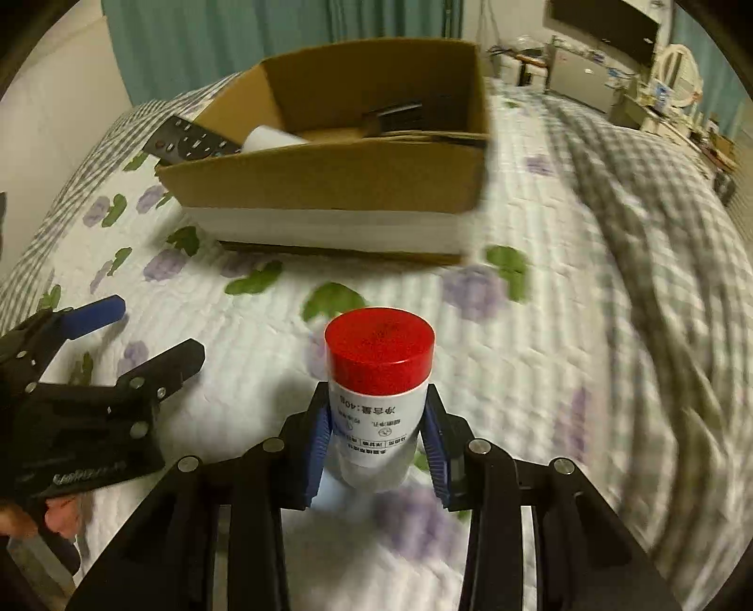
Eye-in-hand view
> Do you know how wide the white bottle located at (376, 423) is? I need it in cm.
Around 3.2 cm across.
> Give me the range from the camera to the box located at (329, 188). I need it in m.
Roughly 0.139 m.
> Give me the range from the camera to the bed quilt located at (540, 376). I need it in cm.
About 13.9 cm.
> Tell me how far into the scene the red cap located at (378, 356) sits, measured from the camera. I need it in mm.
About 83 mm.
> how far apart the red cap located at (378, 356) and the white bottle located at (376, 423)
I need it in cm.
Looks like 2.4 cm.
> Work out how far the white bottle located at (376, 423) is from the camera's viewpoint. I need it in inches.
Around 3.5 in.
